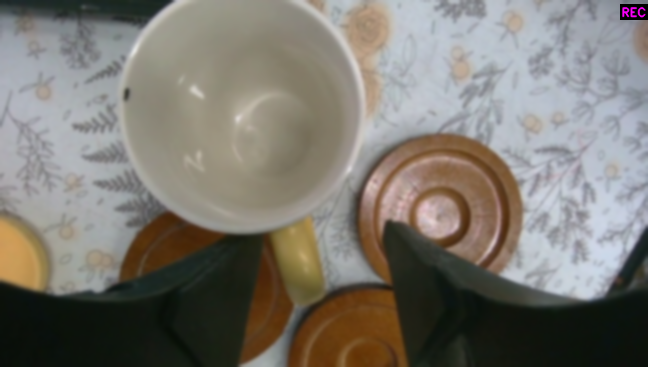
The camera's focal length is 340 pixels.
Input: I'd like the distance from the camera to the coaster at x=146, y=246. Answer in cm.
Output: 20.6 centimeters
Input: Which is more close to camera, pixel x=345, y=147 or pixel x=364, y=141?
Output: pixel x=345, y=147
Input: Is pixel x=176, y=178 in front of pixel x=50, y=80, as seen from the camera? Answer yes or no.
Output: yes
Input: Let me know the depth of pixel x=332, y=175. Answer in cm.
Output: 11.4 centimeters
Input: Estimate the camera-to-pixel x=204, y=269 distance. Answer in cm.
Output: 8.8 centimeters
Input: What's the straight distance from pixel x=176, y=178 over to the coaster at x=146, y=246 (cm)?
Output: 11.5 centimeters
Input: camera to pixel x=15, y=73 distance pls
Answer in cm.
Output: 20.5 centimeters
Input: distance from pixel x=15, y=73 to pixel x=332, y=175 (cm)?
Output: 22.2 centimeters
